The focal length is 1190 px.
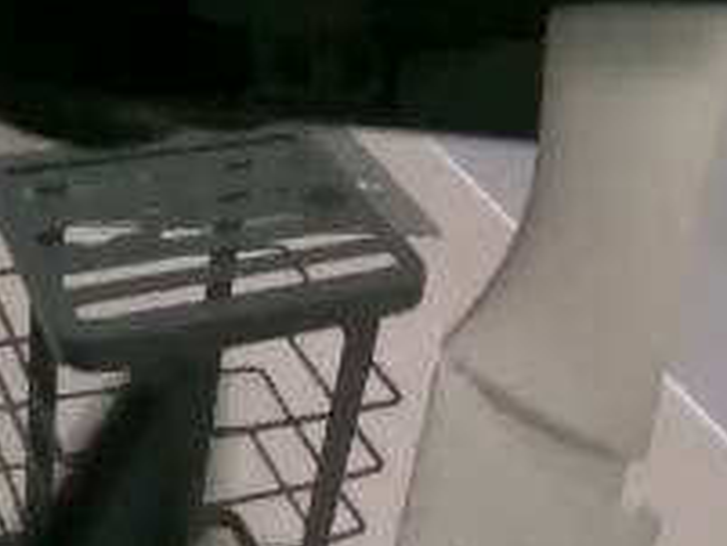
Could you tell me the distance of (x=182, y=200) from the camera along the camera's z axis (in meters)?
0.388

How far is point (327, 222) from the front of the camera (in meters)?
0.382

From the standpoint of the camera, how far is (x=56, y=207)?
1.241 ft

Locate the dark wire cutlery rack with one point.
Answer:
(211, 298)

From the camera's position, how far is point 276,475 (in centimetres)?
54.7

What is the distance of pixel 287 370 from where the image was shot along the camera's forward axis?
65.1 centimetres

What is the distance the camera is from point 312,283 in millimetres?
367

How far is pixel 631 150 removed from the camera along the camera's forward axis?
10.0 cm
